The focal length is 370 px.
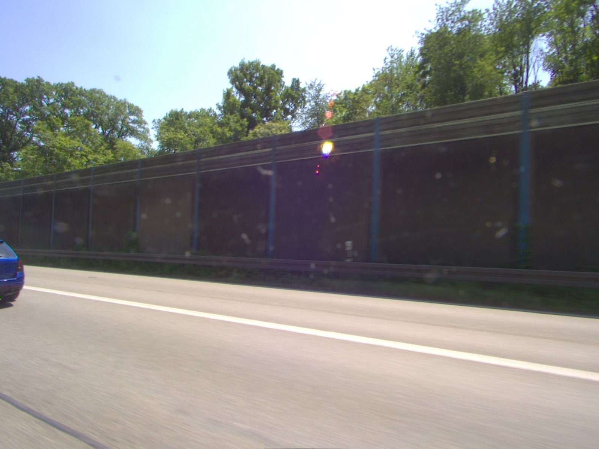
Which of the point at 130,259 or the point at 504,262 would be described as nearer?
the point at 504,262

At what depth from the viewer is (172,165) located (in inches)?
659

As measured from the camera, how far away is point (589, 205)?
867 cm

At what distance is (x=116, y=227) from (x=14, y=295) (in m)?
11.3

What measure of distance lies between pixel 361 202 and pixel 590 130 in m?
5.95

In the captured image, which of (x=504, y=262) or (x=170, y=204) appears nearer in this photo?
(x=504, y=262)

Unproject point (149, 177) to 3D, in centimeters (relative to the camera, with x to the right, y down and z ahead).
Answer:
(-719, -216, 1762)

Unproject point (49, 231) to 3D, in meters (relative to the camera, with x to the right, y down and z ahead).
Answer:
(-15.02, 0.40, 22.09)

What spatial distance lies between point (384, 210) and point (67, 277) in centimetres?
1118

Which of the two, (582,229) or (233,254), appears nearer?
(582,229)

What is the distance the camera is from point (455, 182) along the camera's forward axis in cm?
1022

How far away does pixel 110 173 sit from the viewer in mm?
19242

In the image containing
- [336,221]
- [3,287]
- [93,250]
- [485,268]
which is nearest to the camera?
[3,287]

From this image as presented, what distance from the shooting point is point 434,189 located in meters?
10.6

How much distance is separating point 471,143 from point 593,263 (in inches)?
158

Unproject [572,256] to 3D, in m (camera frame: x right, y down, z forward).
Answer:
(6.54, 0.74, 8.78)

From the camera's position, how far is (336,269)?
34.7 ft

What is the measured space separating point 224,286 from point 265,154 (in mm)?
5303

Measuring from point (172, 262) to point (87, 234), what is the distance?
8.87 meters

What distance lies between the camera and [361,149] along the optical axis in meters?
11.9

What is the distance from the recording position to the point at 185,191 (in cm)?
1610

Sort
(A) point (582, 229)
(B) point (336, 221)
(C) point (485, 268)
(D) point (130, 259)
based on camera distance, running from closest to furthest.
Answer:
(A) point (582, 229)
(C) point (485, 268)
(B) point (336, 221)
(D) point (130, 259)

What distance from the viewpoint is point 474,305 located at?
26.2 ft
